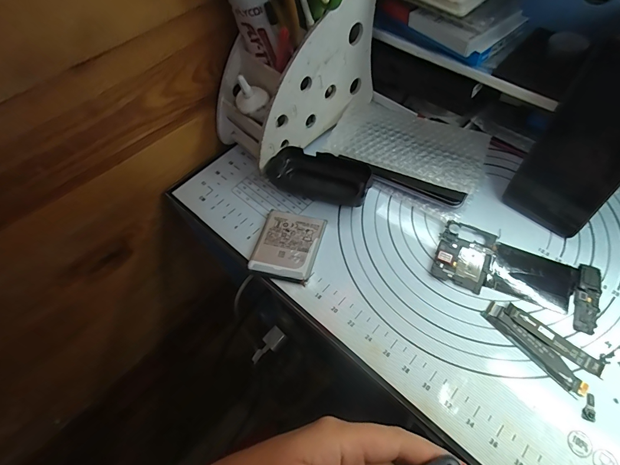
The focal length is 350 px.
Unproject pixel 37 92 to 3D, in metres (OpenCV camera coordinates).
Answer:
(-0.197, -0.102, 0.277)

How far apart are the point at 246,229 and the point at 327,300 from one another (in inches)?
4.58

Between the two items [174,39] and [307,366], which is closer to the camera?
[174,39]

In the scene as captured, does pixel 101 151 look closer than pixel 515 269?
No

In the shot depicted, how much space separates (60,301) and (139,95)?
23.7cm

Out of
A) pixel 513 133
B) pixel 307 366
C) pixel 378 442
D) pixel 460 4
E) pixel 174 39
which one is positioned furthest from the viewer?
pixel 307 366

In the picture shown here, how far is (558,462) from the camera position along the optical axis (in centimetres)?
23.0

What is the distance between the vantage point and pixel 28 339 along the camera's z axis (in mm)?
399

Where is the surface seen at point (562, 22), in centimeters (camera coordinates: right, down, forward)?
(24.9, -20.7, 31.6)

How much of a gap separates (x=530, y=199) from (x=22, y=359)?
0.557m

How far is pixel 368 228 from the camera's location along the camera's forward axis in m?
0.355

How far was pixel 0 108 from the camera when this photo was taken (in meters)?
0.269

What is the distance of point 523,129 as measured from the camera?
1.201 ft

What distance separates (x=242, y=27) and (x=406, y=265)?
27.4cm

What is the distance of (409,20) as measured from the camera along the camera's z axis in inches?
13.41

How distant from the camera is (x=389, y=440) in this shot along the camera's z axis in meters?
0.210

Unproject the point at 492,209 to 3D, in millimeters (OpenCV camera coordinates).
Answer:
(190, -24, 342)

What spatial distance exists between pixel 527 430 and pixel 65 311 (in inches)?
18.24

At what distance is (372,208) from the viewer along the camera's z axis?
0.367 metres

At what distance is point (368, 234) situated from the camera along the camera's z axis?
35.1cm

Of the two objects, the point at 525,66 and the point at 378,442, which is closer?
the point at 378,442

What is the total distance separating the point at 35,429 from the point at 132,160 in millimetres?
384

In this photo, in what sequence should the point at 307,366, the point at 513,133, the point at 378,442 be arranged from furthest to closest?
1. the point at 307,366
2. the point at 513,133
3. the point at 378,442
